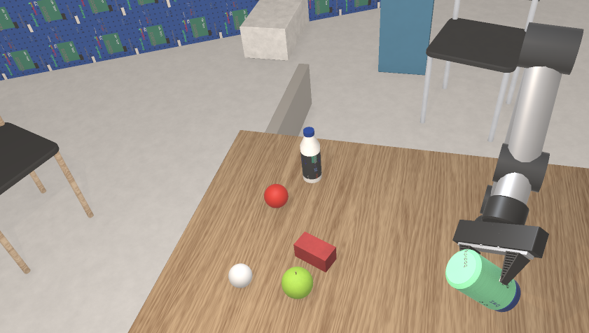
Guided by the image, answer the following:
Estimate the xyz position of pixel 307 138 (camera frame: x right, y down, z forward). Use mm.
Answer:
(34, -74, 1305)

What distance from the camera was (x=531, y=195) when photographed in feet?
4.246

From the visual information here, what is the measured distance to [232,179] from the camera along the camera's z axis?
4.714 feet

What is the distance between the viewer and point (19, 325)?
2.023 meters

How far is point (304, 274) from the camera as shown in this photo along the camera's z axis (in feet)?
3.592

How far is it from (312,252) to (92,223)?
1641mm

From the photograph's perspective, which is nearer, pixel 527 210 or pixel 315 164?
pixel 527 210

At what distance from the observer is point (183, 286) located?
117.5cm

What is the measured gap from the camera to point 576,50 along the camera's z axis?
71.4 cm

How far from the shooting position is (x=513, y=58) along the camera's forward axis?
2.355 metres

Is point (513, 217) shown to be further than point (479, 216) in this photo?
No

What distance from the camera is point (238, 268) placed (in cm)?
113.1

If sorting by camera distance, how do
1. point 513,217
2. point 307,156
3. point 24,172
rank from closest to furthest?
point 513,217 → point 307,156 → point 24,172

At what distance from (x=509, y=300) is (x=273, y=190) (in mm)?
671

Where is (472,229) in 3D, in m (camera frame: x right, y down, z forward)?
(0.311, 0.111, 0.848)

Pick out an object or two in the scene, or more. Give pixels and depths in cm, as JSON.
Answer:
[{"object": "jar", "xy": [481, 281], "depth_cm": 74.8}, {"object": "ball", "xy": [240, 275], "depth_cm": 112.2}, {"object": "bottle", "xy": [310, 157], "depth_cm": 132.9}, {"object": "block", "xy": [315, 252], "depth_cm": 115.9}]

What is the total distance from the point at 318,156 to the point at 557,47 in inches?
28.08

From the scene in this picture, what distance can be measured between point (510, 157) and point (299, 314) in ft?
1.860
